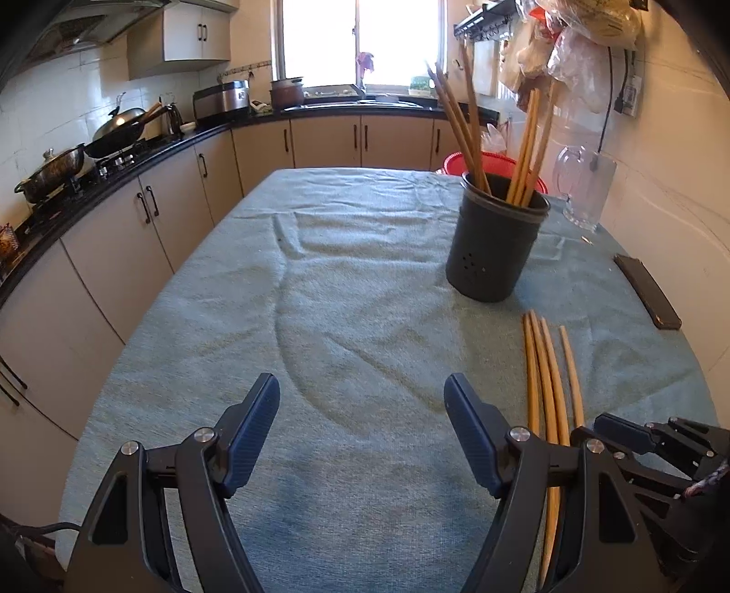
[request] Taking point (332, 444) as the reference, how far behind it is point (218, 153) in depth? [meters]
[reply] Approx. 0.996 m.
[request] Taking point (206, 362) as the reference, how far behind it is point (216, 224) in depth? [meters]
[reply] Approx. 1.080 m.
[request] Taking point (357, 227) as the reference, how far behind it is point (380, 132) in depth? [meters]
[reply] Approx. 0.885 m.
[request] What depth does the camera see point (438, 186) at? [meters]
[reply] Approx. 0.457 m.
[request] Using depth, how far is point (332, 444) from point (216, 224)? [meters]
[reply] Approx. 1.430 m.
